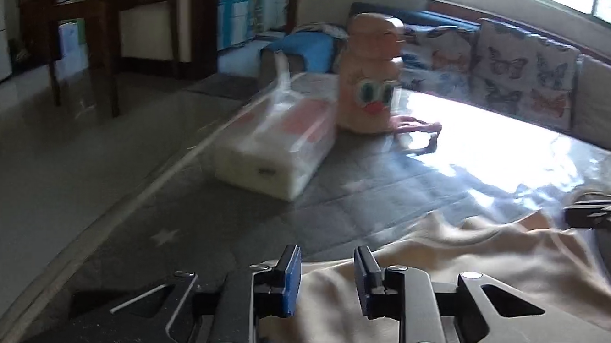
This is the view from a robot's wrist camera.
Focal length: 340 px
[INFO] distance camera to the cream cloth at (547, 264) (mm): 236
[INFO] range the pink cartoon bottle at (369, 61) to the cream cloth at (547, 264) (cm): 30
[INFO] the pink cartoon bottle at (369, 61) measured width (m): 0.07
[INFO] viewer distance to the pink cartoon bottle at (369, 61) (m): 0.39
